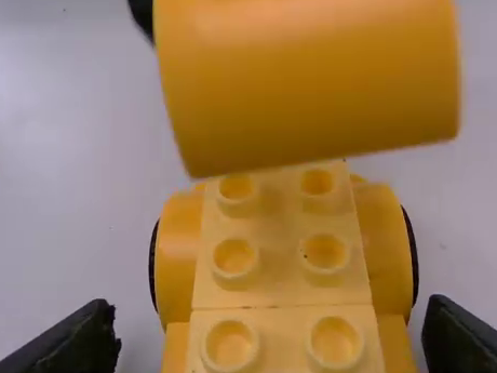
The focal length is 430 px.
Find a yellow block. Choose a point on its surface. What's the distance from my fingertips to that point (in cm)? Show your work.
Where the fingertips would meet: pixel (269, 321), depth ~ 9.5 cm
Yellow block: pixel (306, 30), depth ~ 4.4 cm
Forward = object depth - fingertip depth = 4.4 - 9.5 = -5.1 cm
Right of the fingertips ~ 0.4 cm
Down from the fingertips ~ -4.9 cm
Straight-line distance = sqrt(forward**2 + right**2 + down**2) = sqrt((-5.1)**2 + 0.4**2 + (-4.9)**2) = 7.1 cm
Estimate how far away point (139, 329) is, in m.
0.114
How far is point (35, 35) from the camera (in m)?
0.238
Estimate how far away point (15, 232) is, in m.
0.140
